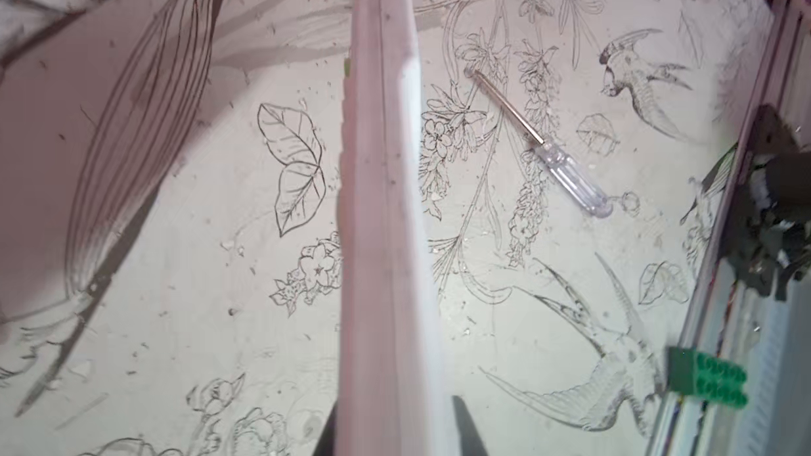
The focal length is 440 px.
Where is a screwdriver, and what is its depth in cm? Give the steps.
Location: (561, 164)
Edge pixels: (478, 70), (606, 216)
Span in pixels = √((606 - 478)² + (216 - 70)²) = 194 px
Physical span ≈ 14.9 cm
Distance from the camera = focal length × physical span / span in pixels = 440 × 14.9 / 194 = 33.8 cm
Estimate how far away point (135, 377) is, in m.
0.190
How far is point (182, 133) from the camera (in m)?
0.216
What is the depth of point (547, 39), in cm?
35.3
